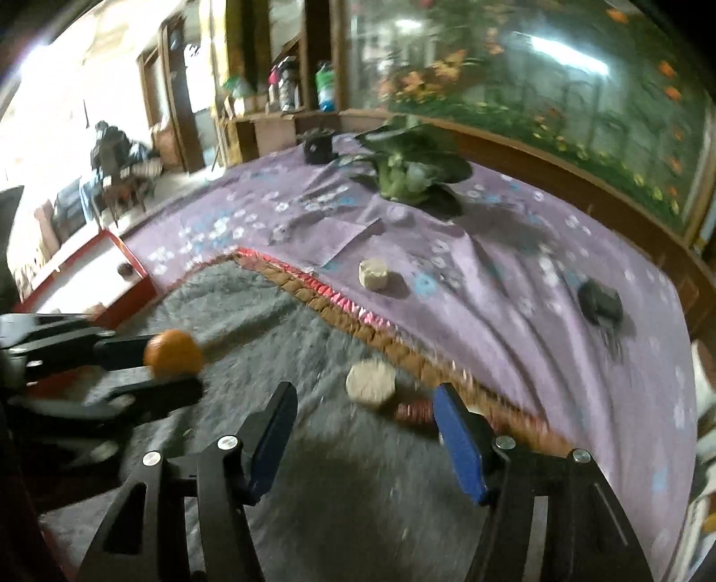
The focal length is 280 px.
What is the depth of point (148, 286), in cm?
22.3
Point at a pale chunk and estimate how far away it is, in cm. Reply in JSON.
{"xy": [370, 383], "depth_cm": 15.0}
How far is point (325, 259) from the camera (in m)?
0.255
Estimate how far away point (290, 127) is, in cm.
119.8
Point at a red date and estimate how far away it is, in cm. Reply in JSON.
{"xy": [414, 410], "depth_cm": 14.6}
